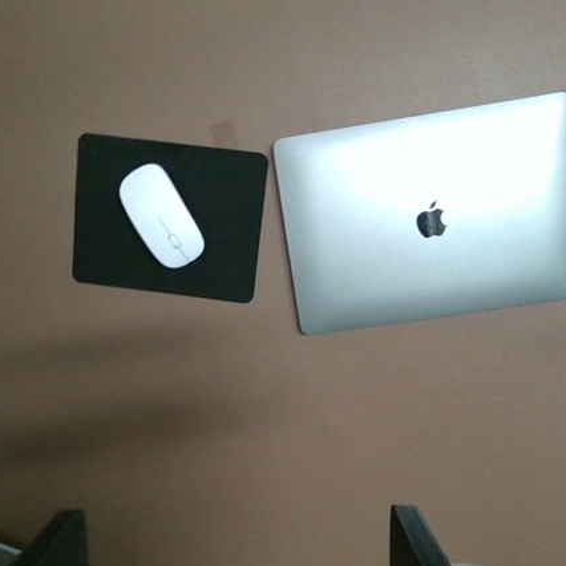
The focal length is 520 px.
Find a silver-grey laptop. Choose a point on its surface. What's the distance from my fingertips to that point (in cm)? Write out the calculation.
Where the fingertips would meet: at (241, 519), depth ≈ 16.4 cm
Silver-grey laptop: at (439, 213), depth ≈ 53.8 cm
Ahead = object depth − fingertip depth = 53.8 − 16.4 = 37.4 cm
Right of the fingertips ≈ 18.3 cm
Down from the fingertips ≈ -17.9 cm
Distance = √(ahead² + right² + down²) = √(37.4² + 18.3² + (-17.9)²) = 45.3 cm
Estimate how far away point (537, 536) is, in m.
0.612
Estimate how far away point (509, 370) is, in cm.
57.3
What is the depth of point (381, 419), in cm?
59.3
